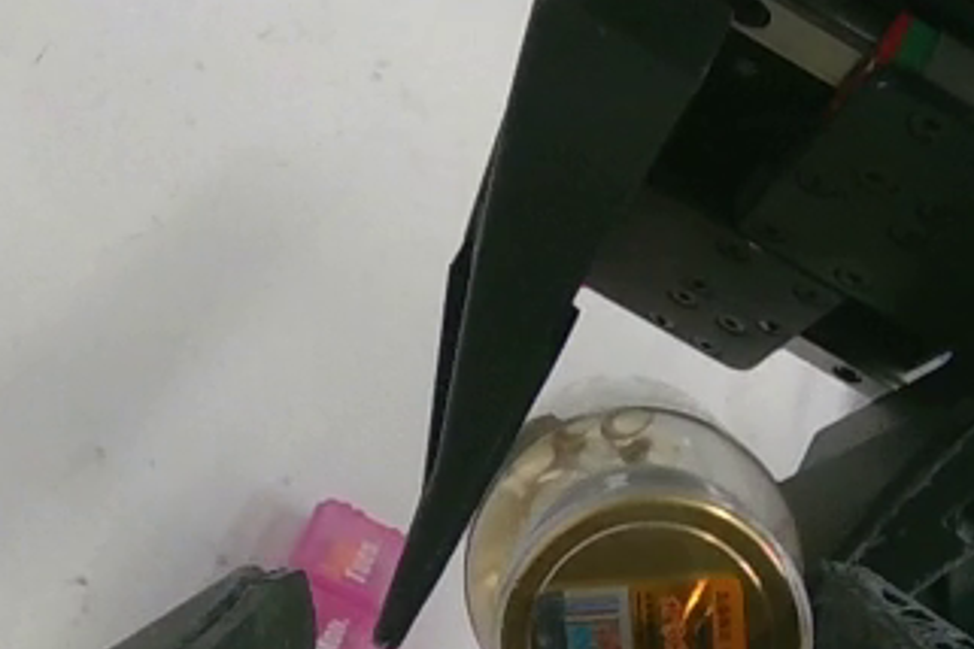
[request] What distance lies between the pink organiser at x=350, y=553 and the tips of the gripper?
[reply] 23.2 centimeters.
